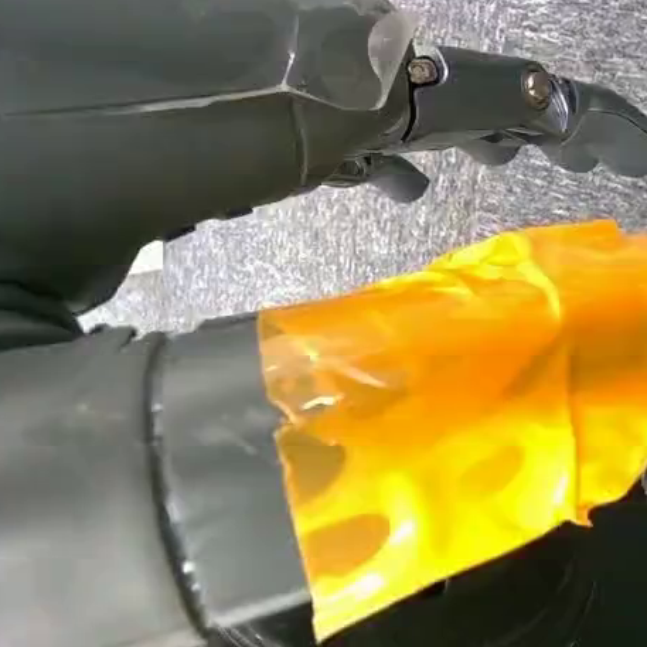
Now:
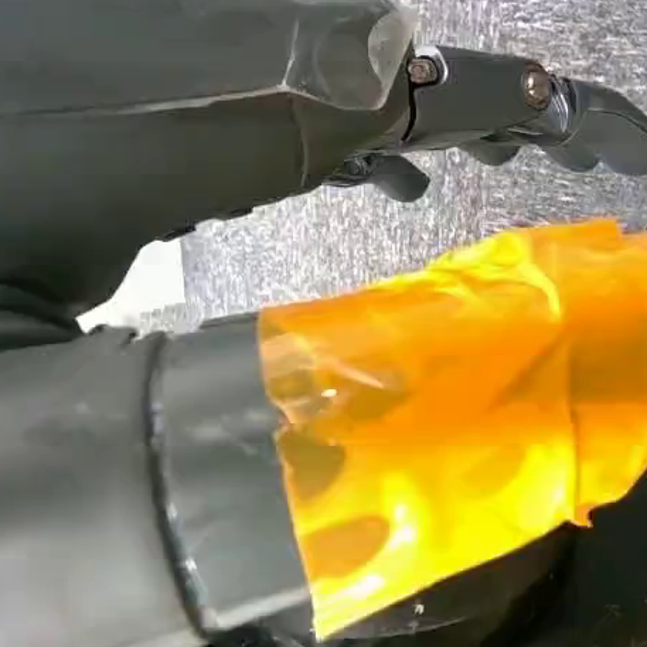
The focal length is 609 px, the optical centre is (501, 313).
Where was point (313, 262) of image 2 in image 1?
[298, 245]
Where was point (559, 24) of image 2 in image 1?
[567, 38]
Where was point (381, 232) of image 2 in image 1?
[370, 224]
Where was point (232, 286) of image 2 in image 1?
[213, 260]
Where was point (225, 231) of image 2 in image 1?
hidden
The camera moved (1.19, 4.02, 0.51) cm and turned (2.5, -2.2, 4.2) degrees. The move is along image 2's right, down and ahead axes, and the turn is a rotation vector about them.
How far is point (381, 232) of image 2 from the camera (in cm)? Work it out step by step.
Match in image 1: (370, 224)
Lens distortion: small
Corrected for the turn = (370, 224) rotated by (-2.5, 2.2, -4.2) degrees = (390, 260)
Parallax in y = 260 - 232 = 28 px
Pixels from centre = 260 - 313 = -53 px
Depth = (focal length * move down - pixels from centre * move ahead) / parallax = (609 * 4.02 - (-53) * 0.51) / 28 = (2448.18 - (-27.03)) / 28 = 2475.21 / 28 = 88.4 cm
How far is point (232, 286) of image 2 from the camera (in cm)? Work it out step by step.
Match in image 1: (213, 260)
Lens distortion: small
Corrected for the turn = (213, 260) rotated by (-2.5, 2.2, -4.2) degrees = (240, 307)
Parallax in y = 307 - 286 = 21 px
Pixels from centre = 307 - 313 = -6 px
Depth = (focal length * move down - pixels from centre * move ahead) / parallax = (609 * 4.02 - (-6) * 0.51) / 21 = (2448.18 - (-3.06)) / 21 = 2451.24 / 21 = 116.7 cm
